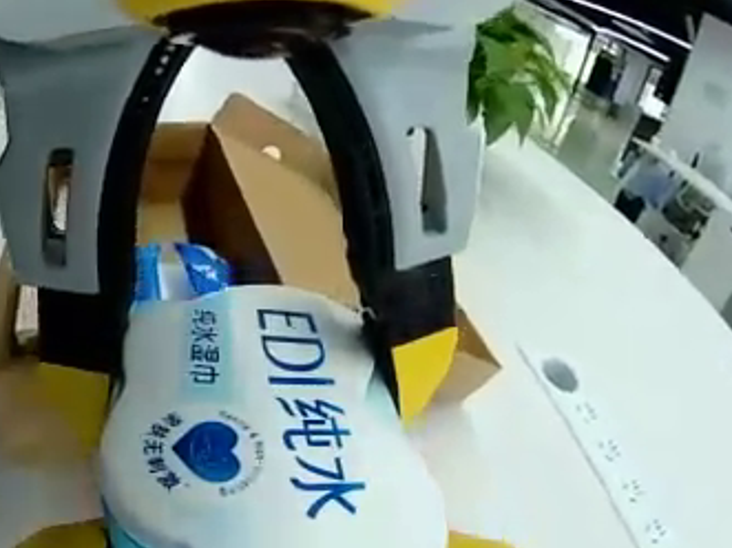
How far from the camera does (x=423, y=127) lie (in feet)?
0.317

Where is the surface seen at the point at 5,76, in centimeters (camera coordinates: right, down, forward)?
(-6.8, -4.2, 6.6)

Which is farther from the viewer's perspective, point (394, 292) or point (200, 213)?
point (200, 213)

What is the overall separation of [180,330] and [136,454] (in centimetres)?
3.9

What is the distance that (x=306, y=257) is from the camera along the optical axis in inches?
12.18

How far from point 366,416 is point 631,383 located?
1.473 ft

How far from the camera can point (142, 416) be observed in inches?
3.43

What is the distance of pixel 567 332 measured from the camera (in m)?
0.470

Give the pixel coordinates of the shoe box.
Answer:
[255,197]

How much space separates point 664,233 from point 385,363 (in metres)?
4.110

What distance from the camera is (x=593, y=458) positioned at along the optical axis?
1.101ft

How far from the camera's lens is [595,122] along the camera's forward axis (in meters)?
4.797

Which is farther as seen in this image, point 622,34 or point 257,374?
point 622,34

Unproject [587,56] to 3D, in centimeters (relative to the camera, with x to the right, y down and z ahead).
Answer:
(299.0, -282.0, 514.0)

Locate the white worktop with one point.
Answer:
[655,473]

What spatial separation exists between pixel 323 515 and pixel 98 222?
0.077m

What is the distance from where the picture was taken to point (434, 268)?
11.5 cm

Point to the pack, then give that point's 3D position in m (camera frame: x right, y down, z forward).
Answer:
[268,487], at (-0.017, 0.041, 0.081)

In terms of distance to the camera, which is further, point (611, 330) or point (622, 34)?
point (622, 34)

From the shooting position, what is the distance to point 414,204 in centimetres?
10.4
